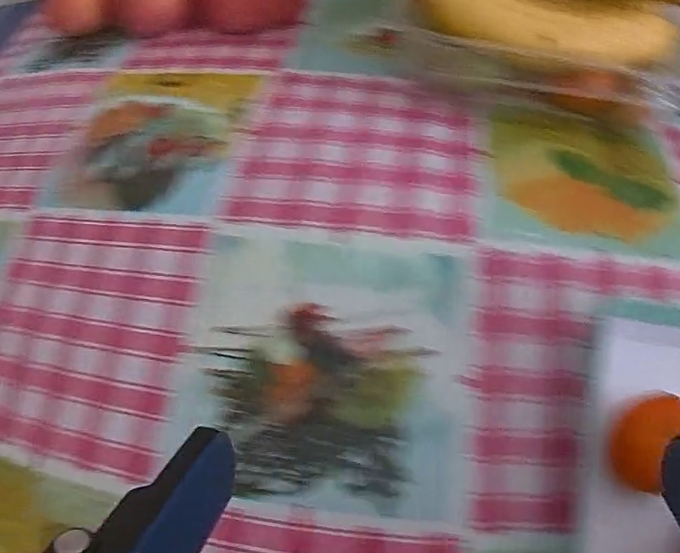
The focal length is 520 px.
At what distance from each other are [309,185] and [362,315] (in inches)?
2.92

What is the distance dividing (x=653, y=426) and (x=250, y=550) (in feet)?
0.508

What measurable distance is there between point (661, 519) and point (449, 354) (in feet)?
0.371

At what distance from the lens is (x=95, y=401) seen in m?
0.209

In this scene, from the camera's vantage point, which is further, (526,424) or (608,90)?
(608,90)

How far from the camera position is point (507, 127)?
0.275 m

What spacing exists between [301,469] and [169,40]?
1.028 feet

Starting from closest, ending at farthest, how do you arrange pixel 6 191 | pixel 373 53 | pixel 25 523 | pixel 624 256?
pixel 25 523
pixel 624 256
pixel 6 191
pixel 373 53

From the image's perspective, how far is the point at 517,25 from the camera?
0.751 ft

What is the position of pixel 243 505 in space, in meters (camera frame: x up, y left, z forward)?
(-0.086, 0.040, 0.185)

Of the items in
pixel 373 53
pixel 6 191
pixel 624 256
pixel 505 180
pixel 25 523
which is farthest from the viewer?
pixel 373 53

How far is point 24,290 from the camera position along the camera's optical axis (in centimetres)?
24.0

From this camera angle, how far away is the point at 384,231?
23.8 cm

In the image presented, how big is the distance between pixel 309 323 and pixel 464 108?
0.520ft

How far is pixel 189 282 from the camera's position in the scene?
23.5 cm

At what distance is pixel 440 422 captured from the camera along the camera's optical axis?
0.644 feet

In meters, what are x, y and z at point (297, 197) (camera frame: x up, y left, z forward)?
(0.038, 0.021, 0.252)

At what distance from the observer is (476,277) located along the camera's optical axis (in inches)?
8.83

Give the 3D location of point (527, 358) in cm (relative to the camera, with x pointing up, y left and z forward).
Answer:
(-3.5, -7.8, 20.6)

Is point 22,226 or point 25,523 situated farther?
point 22,226

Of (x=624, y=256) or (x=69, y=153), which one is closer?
(x=624, y=256)

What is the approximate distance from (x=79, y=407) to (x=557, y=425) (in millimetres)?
206

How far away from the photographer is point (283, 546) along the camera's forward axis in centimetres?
17.6
